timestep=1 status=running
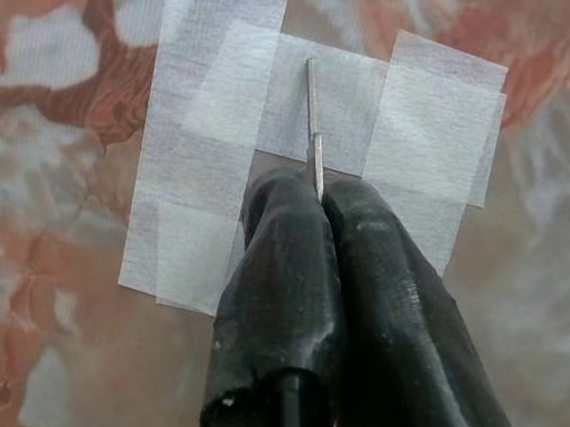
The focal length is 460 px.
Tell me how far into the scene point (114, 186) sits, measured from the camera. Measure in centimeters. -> roughly 13.9 cm
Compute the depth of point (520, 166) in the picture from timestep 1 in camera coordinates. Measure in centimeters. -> roughly 14.0 cm
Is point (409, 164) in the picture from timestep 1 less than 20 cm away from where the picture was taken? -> yes
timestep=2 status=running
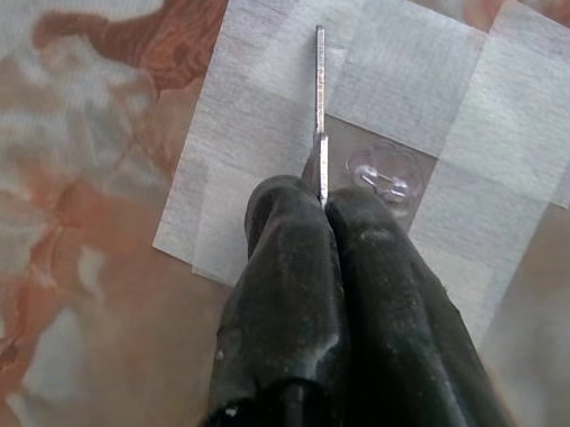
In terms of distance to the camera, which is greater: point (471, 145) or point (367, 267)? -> point (471, 145)
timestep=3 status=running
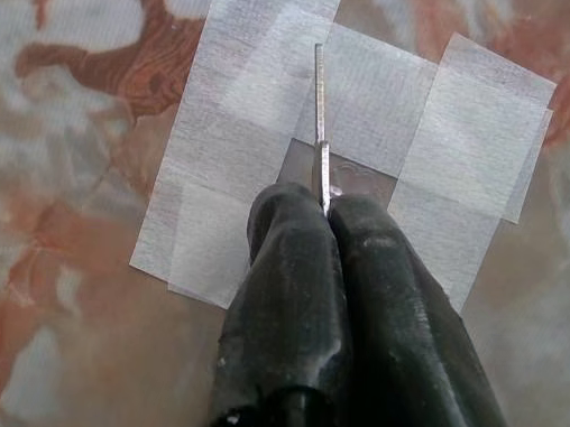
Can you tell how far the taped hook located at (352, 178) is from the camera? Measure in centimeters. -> roughly 13.5 cm
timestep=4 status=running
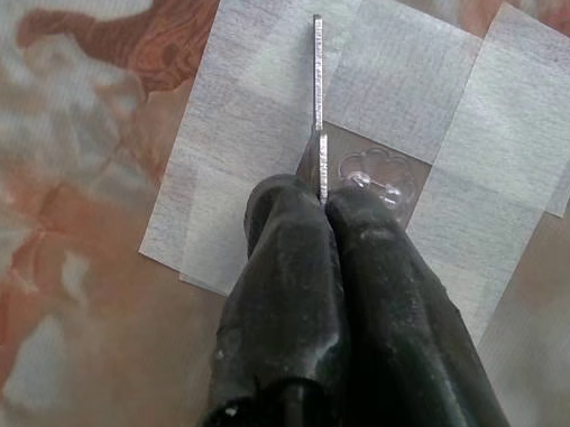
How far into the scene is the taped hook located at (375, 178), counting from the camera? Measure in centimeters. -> roughly 12.4 cm
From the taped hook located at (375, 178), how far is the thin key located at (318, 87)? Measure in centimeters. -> roughly 2.9 cm
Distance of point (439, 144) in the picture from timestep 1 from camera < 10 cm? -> no
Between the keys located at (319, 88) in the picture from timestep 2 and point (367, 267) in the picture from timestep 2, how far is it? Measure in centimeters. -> roughly 6.8 cm
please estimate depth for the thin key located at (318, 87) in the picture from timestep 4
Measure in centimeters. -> roughly 11.9 cm
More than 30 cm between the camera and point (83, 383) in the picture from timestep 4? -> no
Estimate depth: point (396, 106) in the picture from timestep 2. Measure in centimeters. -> roughly 12.3 cm
